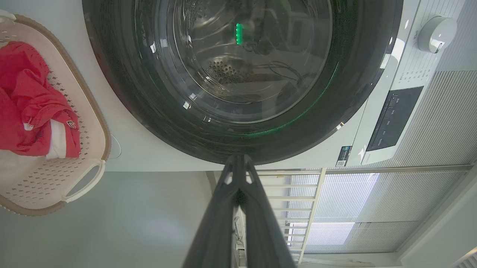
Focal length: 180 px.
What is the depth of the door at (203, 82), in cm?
31.6
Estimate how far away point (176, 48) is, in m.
0.355
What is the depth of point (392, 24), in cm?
25.4
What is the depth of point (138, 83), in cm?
33.1
